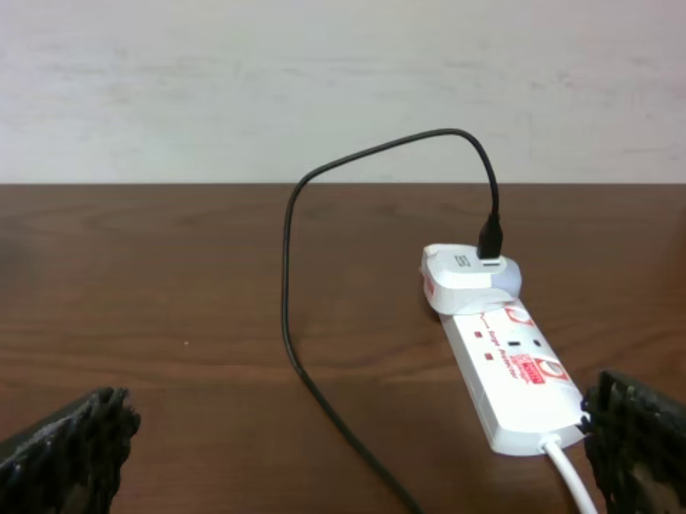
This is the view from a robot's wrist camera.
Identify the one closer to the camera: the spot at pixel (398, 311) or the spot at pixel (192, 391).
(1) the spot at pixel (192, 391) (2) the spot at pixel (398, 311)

1

